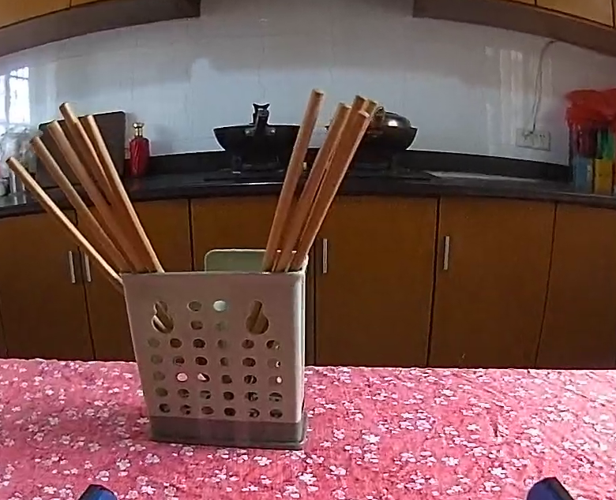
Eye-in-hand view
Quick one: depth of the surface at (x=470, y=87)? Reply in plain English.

The surface at (x=470, y=87) appears at a camera distance of 1900 millimetres.

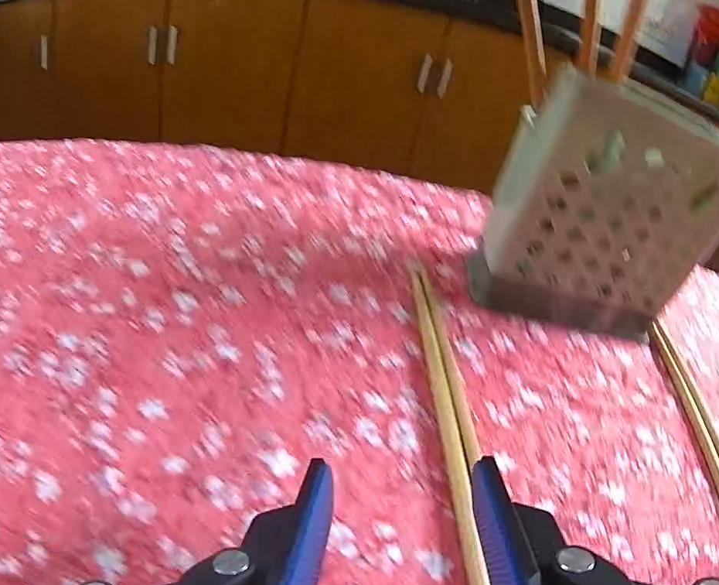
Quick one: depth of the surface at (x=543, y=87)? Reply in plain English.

The surface at (x=543, y=87) appears at a camera distance of 193 millimetres.

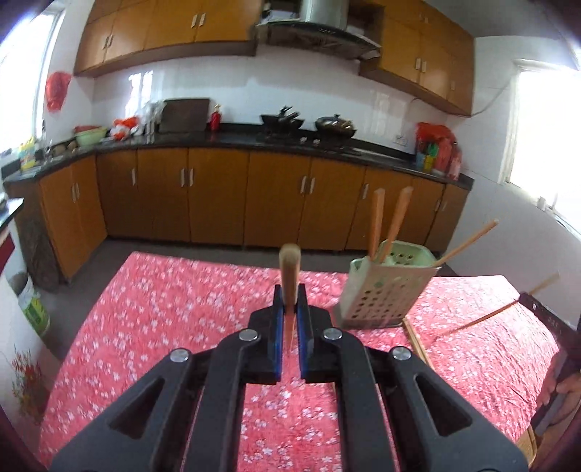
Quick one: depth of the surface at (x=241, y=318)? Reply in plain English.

The surface at (x=241, y=318) appears at a camera distance of 327 millimetres.

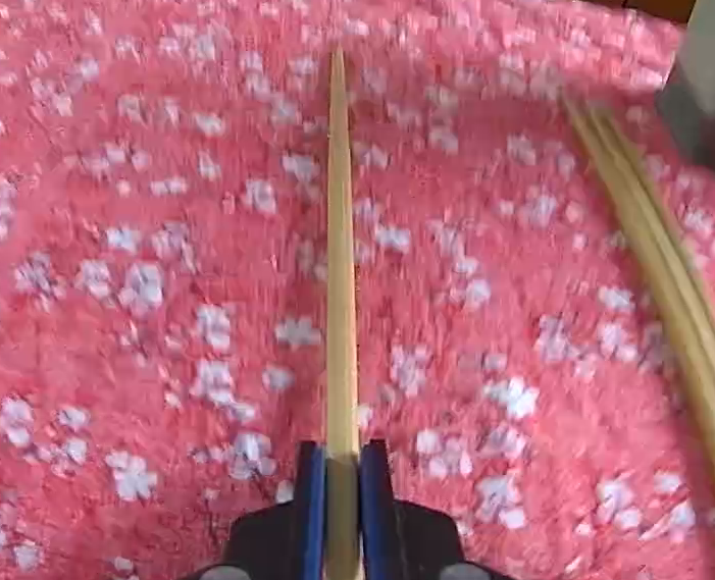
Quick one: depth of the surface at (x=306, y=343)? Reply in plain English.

The surface at (x=306, y=343) appears at a camera distance of 152 millimetres.

